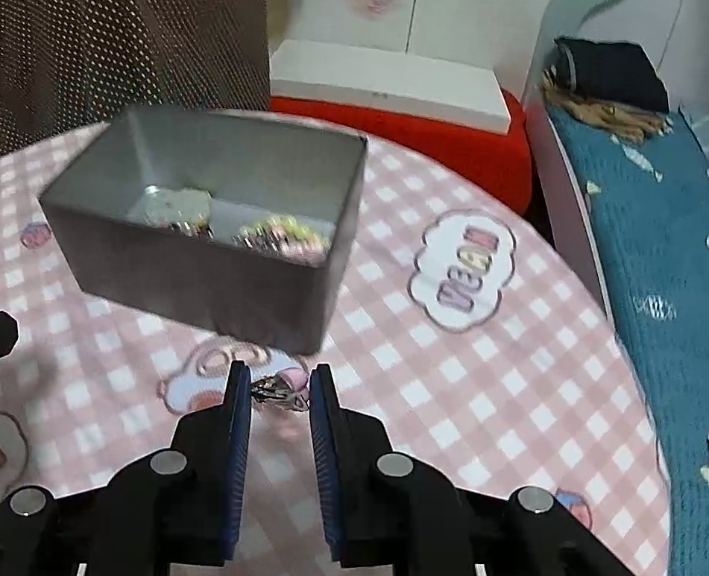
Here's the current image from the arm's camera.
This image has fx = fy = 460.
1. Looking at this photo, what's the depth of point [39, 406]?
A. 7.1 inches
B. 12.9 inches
A
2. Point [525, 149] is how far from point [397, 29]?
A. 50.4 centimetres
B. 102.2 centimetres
A
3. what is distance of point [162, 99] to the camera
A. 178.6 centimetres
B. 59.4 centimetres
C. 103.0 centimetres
B
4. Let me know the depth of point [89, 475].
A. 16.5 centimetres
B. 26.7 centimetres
A
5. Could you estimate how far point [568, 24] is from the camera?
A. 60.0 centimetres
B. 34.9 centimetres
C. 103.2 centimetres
C
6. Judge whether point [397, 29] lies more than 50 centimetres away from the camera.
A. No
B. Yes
B
